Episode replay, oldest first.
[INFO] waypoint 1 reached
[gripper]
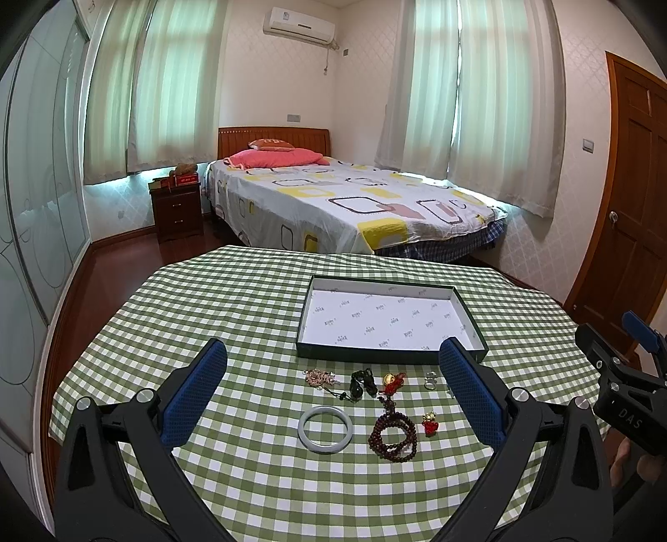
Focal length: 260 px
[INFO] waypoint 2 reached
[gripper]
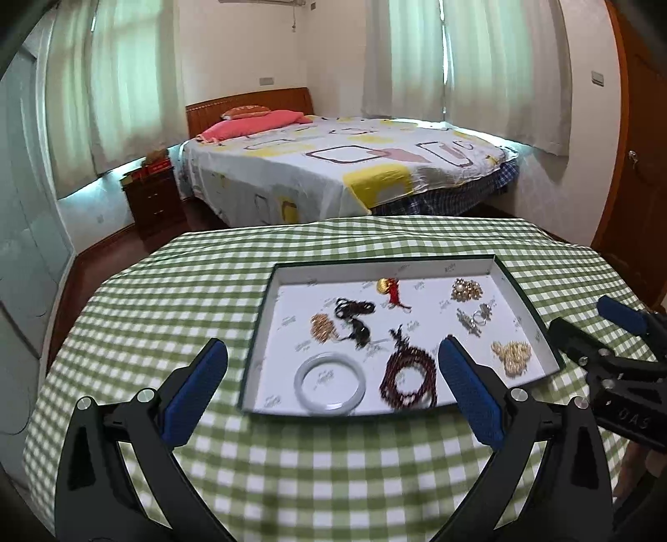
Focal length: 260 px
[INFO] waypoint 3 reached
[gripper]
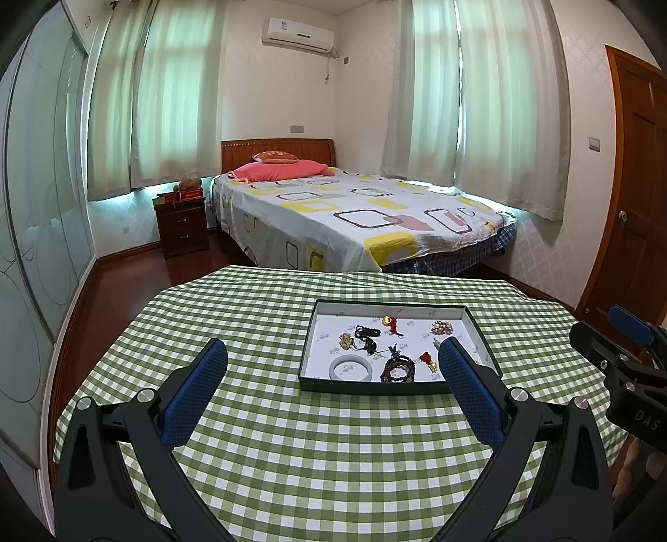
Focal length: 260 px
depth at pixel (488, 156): 146.4 centimetres
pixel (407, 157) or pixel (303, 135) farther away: pixel (303, 135)
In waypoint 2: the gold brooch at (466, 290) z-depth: 32.9 centimetres
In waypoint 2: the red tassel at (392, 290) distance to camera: 33.8 centimetres
